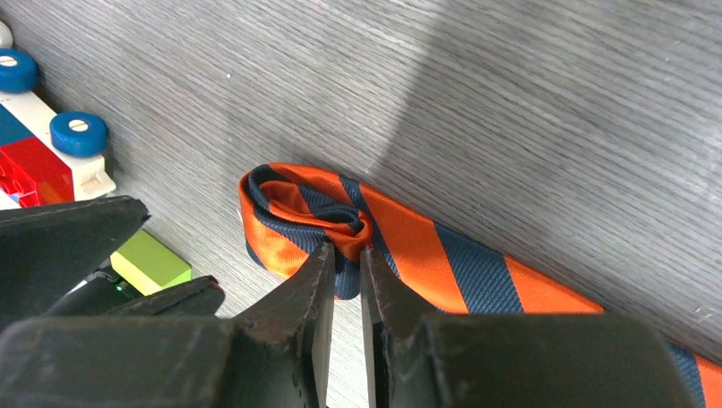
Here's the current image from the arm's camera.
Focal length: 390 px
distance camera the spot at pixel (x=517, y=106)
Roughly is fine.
4 in

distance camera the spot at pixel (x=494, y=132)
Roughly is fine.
5 in

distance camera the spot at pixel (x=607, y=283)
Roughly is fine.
5 in

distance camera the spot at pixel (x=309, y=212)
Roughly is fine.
6 in

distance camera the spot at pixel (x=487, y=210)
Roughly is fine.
5 in

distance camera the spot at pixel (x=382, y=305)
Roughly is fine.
3 in

